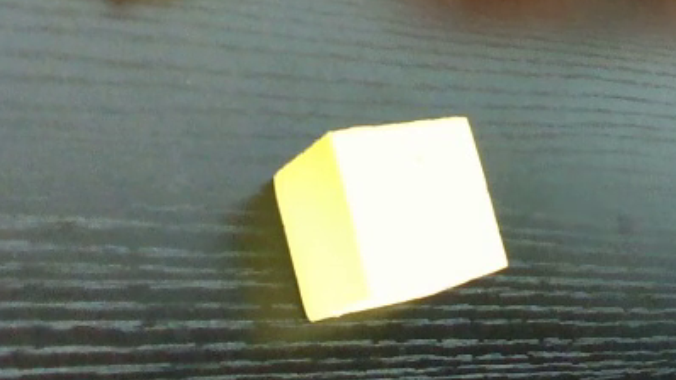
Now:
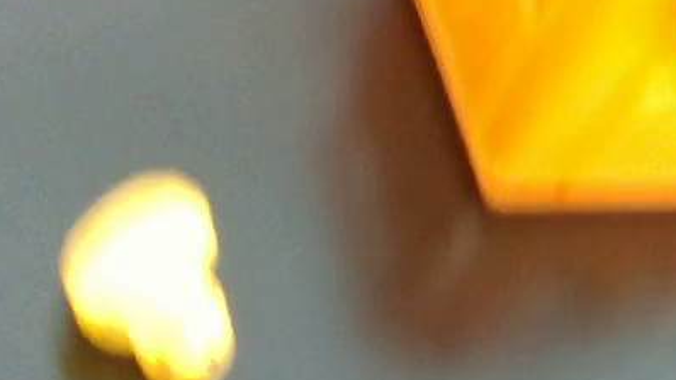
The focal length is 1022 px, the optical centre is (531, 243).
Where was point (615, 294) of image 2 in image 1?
out of view
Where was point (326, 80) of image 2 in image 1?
out of view
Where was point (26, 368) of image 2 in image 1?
out of view
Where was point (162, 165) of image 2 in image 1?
out of view
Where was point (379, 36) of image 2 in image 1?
out of view
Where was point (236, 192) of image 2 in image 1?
out of view
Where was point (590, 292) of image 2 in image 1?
out of view
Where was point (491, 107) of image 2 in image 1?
out of view
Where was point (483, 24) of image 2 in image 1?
out of view
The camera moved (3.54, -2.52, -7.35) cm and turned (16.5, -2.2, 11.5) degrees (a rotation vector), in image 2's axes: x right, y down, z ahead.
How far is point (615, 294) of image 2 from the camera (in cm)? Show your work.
Match in image 1: out of view, so can't triangulate
Depth by eye ≈ 45.9 cm
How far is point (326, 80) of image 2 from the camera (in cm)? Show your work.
Match in image 1: out of view, so can't triangulate
Depth by eye ≈ 45.1 cm
